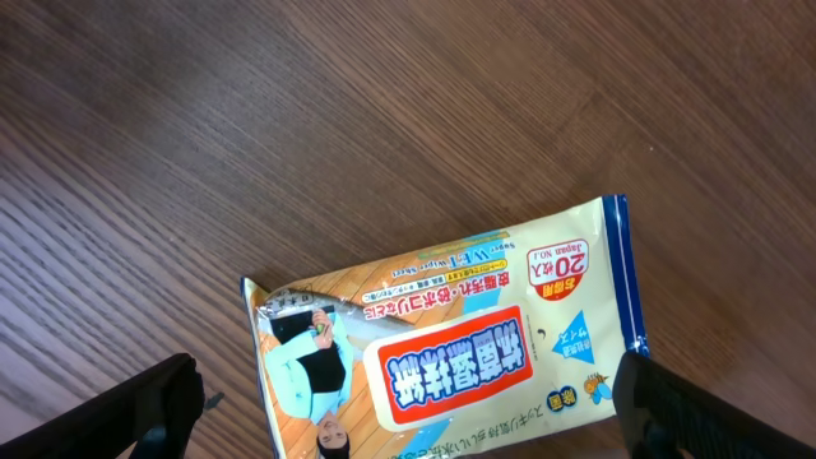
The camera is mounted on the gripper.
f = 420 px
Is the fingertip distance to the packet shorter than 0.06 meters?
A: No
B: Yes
A: No
